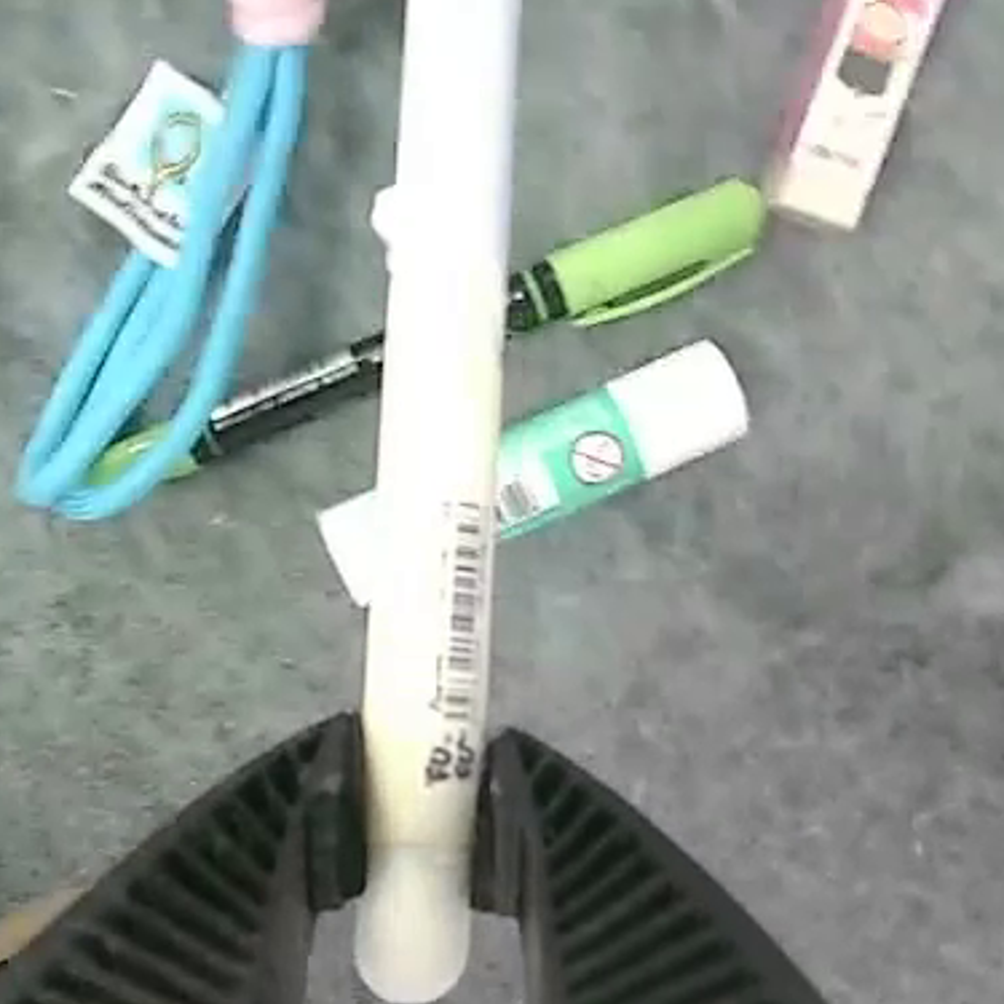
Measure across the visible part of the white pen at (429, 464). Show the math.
True size ≈ 1.3 cm
Opposite edges: (380, 462), (497, 467)
Apparent size = sqrt((497 - 380)^2 + (467 - 462)^2) = 117 px
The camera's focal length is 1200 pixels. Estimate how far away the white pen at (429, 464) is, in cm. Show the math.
Distance from the camera = focal length * true size / apparent size = 1200 * 1.3 / 117 = 13.3 cm
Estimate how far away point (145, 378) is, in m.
0.22
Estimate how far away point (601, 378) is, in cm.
23.7
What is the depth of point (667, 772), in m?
0.25
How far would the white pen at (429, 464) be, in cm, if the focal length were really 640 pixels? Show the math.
Distance from the camera = focal length * true size / apparent size = 640 * 1.3 / 117 = 7.1 cm
